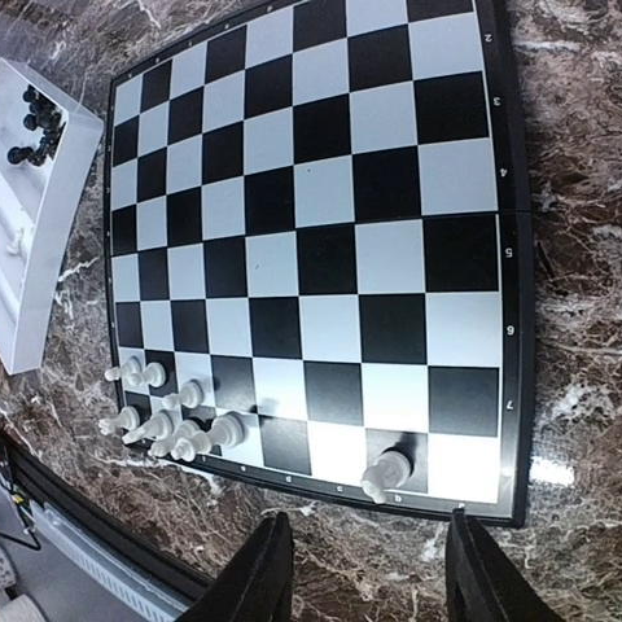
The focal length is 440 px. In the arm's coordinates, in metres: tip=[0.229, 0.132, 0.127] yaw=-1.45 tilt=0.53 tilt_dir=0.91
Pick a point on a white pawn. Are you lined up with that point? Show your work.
White pawn: pixel (226, 433)
Where the gripper would land: (460, 412)
Error right in the picture ≈ -0.125 m
Error up in the picture ≈ -0.025 m
Picture right, in the arm's axes = (cos(yaw), sin(yaw)) = (cos(-1.45), sin(-1.45)) = (0.121, -0.993)
Picture up, in the arm's axes = (-sin(yaw), cos(yaw)) = (0.993, 0.121)
Move = error right × picture right + error up × picture up = -0.125 × (0.121, -0.993) + (-0.025) × (0.993, 0.121) = (-0.040, 0.121) m
Target = tip + move = (0.229, 0.132) + (-0.040, 0.121) = (0.189, 0.253) m
Distance to move = √((-0.040)² + 0.121²) = 0.127 m
Lined up (within 0.02 m)? 0.127 ≥ 0.02, so no
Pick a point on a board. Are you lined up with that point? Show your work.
Board: pixel (318, 214)
Where the gripper would land: (460, 412)
Error right in the picture ≈ -0.068 m
Error up in the picture ≈ 0.089 m
Picture right, in the arm's axes = (cos(yaw), sin(yaw)) = (cos(-1.45), sin(-1.45)) = (0.121, -0.993)
Picture up, in the arm's axes = (-sin(yaw), cos(yaw)) = (0.993, 0.121)
Move = error right × picture right + error up × picture up = -0.068 × (0.121, -0.993) + 0.089 × (0.993, 0.121) = (0.080, 0.078) m
Target = tip + move = (0.229, 0.132) + (0.080, 0.078) = (0.309, 0.210) m
Distance to move = √(0.080² + 0.078²) = 0.112 m
Lined up (within 0.02 m)? 0.112 ≥ 0.02, so no
